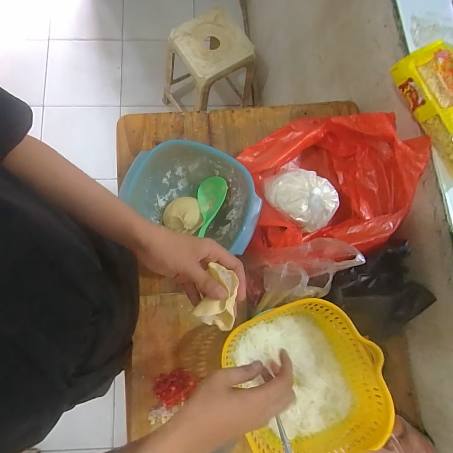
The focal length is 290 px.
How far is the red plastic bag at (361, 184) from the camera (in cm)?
57.9
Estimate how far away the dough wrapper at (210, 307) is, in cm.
33.7
